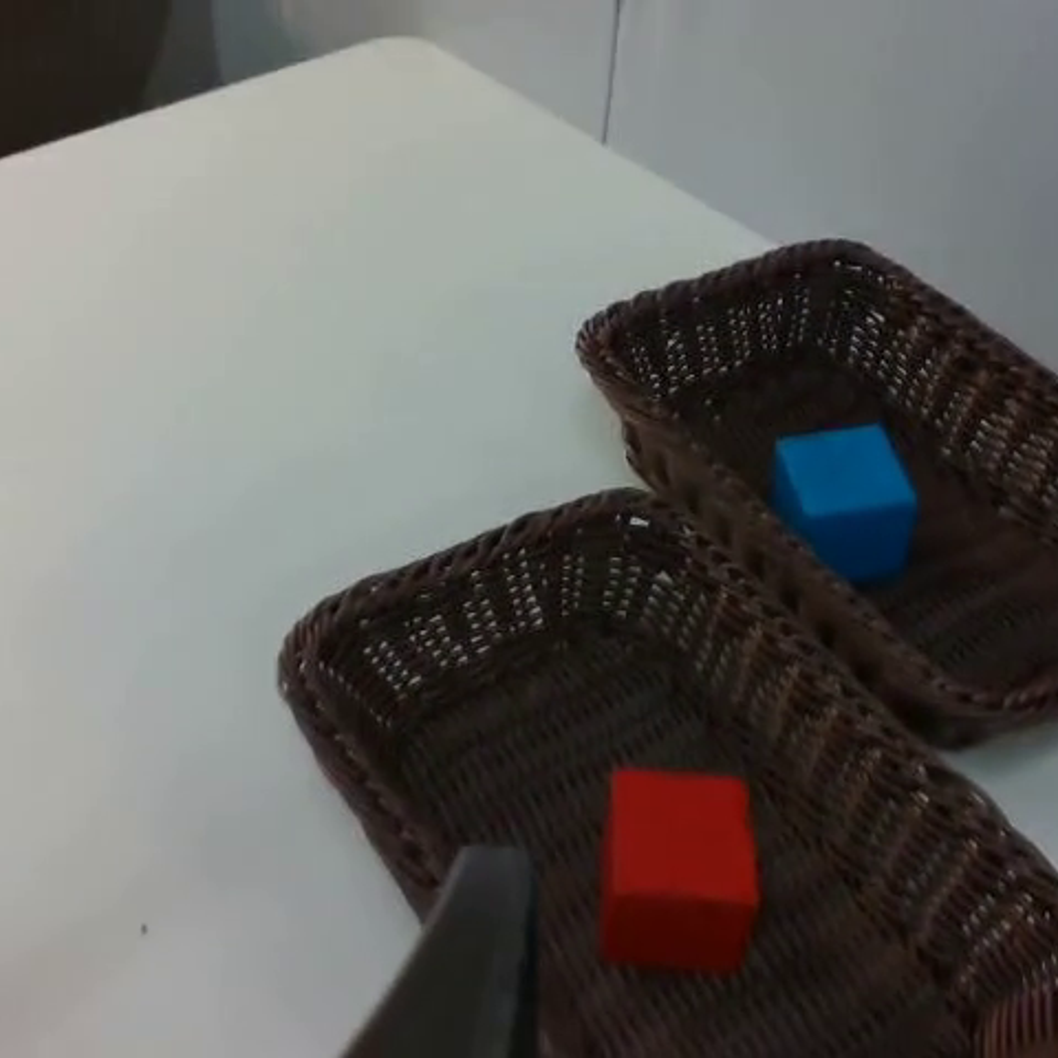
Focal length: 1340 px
the red cube at column 679, row 838, width
[inches] No need to be exact. Number only. Answer: 2
which of the blue cube at column 845, row 494 and the red cube at column 679, row 838 does the camera see from farther away Answer: blue cube
